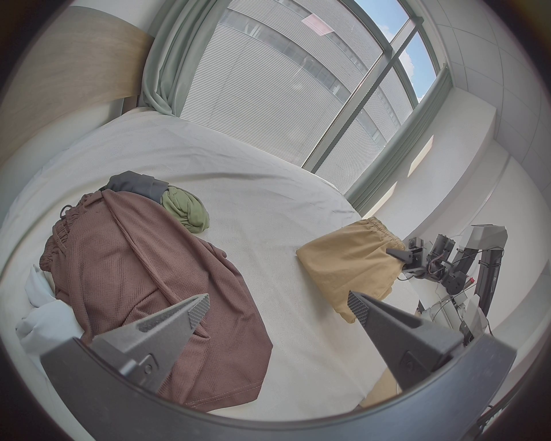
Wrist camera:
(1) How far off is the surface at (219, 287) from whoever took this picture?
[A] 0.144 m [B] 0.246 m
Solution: [B] 0.246 m
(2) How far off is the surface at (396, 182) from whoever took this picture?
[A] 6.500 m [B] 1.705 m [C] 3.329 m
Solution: [B] 1.705 m
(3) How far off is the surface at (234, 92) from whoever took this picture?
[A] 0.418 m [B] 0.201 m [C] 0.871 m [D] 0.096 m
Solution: [C] 0.871 m
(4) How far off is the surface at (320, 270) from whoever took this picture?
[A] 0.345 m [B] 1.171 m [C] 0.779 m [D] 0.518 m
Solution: [A] 0.345 m
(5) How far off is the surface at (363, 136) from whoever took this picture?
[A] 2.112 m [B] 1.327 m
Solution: [B] 1.327 m
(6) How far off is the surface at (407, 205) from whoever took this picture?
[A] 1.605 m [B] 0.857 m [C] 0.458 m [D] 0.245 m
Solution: [A] 1.605 m
